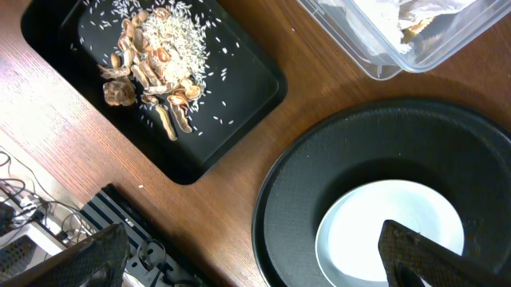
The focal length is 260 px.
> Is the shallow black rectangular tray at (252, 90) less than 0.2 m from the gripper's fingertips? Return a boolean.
False
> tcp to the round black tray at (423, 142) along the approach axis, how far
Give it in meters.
0.219
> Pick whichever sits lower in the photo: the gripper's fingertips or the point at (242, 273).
The point at (242, 273)
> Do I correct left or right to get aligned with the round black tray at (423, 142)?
right
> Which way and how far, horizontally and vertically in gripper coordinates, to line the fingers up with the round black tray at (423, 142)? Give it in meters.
right by 0.208, down by 0.067
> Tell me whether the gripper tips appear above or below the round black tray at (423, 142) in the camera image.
Below
